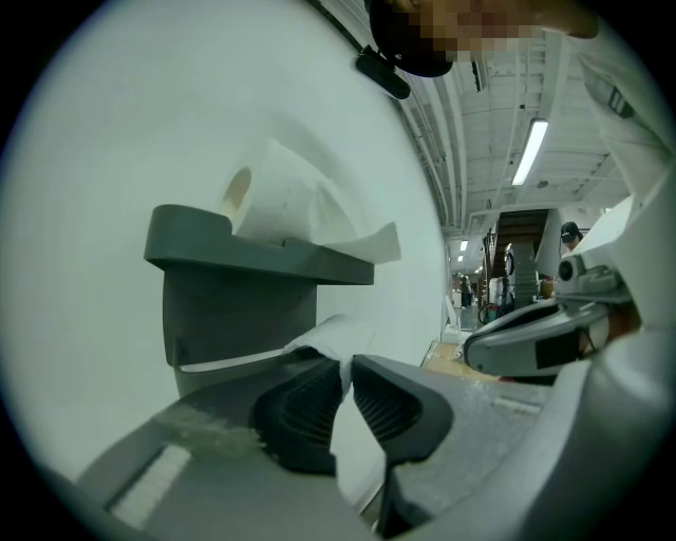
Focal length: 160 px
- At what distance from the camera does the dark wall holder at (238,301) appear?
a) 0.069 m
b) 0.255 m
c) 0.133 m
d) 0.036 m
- c
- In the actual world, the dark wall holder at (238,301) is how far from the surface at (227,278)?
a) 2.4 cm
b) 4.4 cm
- a
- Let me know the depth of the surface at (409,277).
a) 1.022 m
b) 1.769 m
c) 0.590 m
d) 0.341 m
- c
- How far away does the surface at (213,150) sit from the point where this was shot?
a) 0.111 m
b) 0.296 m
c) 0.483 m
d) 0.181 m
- a
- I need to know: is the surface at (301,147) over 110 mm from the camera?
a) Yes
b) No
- a
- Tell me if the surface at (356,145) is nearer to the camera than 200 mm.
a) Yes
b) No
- b
